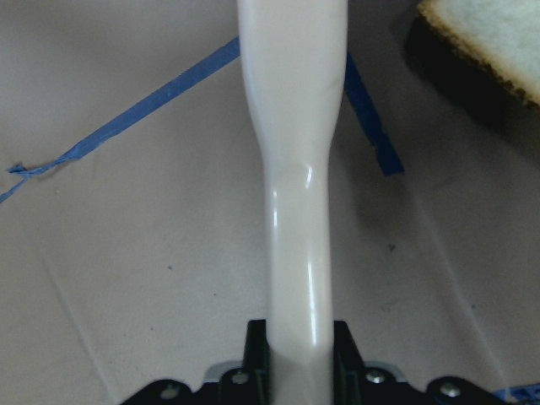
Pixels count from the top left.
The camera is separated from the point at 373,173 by 0.212 meters.
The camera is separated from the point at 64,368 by 0.304 meters.
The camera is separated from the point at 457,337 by 0.211 meters.
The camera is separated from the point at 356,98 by 0.209 meters.
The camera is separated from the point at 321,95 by 0.140 meters.
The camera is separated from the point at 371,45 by 0.202 meters.
